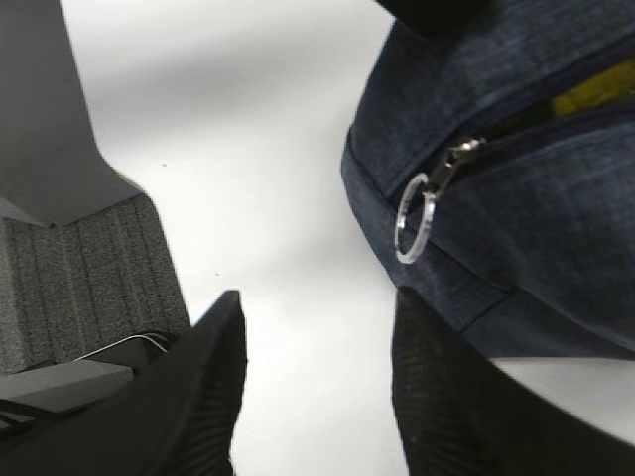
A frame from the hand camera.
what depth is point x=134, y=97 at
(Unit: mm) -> 347 millimetres
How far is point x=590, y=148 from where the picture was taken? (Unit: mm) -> 117 millimetres
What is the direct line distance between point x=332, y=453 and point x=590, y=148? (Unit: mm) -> 203 millimetres
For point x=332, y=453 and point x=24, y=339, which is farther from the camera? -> Point x=24, y=339
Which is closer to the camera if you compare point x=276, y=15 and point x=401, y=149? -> Point x=401, y=149
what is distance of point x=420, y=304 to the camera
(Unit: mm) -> 106 millimetres
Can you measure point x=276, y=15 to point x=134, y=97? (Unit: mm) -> 121 millimetres
